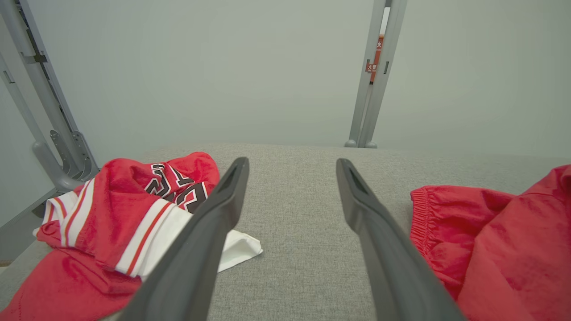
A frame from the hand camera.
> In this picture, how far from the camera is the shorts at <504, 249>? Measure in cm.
17.7 centimeters
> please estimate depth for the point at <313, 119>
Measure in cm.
71.3 centimeters
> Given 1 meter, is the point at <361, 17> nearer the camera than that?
yep
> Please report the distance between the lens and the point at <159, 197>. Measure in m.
0.242 meters
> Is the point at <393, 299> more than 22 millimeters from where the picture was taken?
yep
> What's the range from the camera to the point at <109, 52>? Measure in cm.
62.5 centimeters
